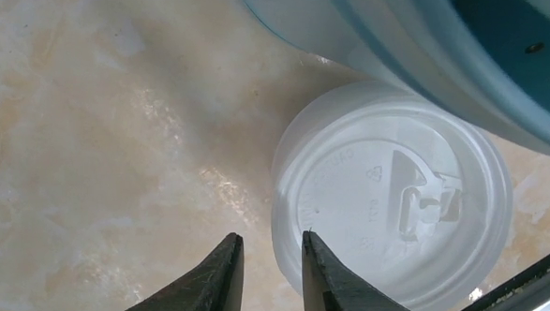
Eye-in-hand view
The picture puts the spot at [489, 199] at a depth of seventeen centimetres.
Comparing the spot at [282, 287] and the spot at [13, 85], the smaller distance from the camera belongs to the spot at [13, 85].
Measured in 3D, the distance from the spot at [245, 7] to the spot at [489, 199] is thirteen centimetres.
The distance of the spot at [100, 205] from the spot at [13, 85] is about six centimetres.
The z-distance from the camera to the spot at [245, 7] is eighteen centimetres.
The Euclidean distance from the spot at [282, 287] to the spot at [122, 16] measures sixteen centimetres.
